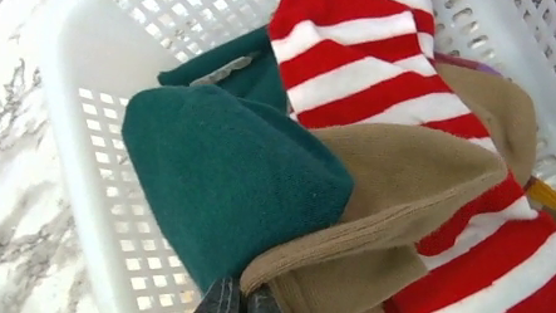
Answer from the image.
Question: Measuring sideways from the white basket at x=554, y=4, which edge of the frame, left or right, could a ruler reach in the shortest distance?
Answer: right

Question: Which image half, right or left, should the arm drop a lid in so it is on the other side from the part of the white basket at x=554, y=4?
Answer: left

